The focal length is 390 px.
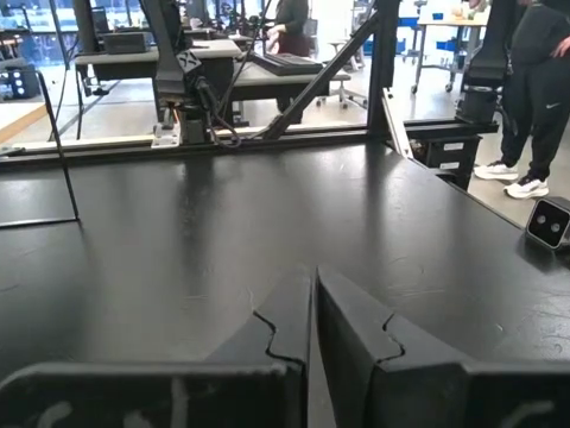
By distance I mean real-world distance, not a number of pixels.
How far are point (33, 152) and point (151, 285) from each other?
0.513 m

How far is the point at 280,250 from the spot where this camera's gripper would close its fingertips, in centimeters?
31.1

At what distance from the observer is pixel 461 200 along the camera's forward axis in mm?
524

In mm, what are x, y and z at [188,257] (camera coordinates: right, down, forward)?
(-104, 47, 410)

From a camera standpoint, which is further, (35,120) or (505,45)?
(505,45)

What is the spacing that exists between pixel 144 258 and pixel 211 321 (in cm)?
13.2

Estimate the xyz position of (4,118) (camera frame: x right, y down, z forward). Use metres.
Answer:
(-0.274, -0.093, 0.366)

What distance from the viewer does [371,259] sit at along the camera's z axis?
1.314 ft

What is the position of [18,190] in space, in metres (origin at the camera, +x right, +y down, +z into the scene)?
(-0.404, -0.035, 0.569)

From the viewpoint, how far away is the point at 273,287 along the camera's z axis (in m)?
0.364

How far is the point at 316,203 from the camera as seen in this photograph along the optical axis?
1.716 ft

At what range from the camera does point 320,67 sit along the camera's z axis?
1.211 meters

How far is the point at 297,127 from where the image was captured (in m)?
0.816

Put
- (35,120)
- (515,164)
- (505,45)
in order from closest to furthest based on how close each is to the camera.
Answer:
(35,120), (505,45), (515,164)

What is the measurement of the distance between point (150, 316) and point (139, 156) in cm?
45.1

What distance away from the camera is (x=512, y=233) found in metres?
0.444

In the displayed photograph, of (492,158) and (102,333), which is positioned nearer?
(102,333)

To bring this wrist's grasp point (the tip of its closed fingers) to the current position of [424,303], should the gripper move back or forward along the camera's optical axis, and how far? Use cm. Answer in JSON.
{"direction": "forward", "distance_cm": 22.9}

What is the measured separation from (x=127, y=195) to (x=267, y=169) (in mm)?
224

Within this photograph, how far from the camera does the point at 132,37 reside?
1113 millimetres

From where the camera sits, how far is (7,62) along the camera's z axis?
154.33 inches

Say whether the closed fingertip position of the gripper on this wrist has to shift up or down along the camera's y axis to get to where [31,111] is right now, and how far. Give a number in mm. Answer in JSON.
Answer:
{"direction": "up", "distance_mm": 129}

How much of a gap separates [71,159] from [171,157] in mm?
184

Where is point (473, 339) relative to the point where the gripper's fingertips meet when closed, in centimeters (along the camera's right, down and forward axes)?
(13.9, 7.8, 19.1)

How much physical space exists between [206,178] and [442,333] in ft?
1.377

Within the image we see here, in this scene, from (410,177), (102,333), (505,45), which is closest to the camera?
(102,333)

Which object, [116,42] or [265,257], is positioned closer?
[265,257]
